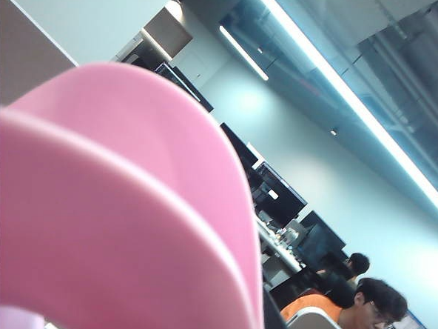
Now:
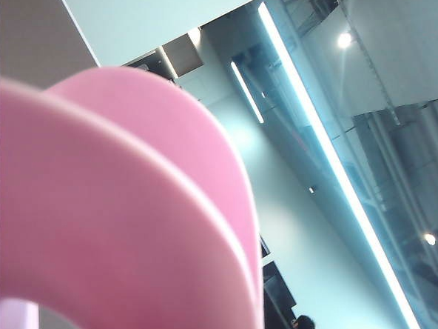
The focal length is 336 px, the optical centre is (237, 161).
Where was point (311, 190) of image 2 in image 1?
[333, 133]
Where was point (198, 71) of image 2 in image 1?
[190, 46]
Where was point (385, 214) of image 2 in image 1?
[414, 135]
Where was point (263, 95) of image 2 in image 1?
[260, 51]
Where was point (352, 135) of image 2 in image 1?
[361, 65]
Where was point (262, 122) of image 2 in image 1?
[267, 79]
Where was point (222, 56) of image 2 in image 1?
[209, 24]
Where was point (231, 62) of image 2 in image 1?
[220, 27]
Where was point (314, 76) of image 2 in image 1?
[306, 15]
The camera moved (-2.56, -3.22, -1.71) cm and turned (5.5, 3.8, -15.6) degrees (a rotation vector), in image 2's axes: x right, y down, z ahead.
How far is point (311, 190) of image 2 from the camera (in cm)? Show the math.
Same point in image 1: (333, 133)
Lens distortion: small
With the camera's turn undone = (333, 133) rotated by (-5.5, -3.8, 15.6) degrees = (309, 189)
Shift in x = 309 - 311 = -2 px, too small to triangulate
Estimated depth ≈ 505.2 cm
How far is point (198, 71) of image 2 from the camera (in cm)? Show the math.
Same point in image 1: (190, 46)
Lens distortion: small
With the camera's turn undone = (190, 46) rotated by (-5.5, -3.8, 15.6) degrees = (197, 69)
Shift in y = 69 - 71 = -2 px, too small to triangulate
Estimated depth ≈ 518.7 cm
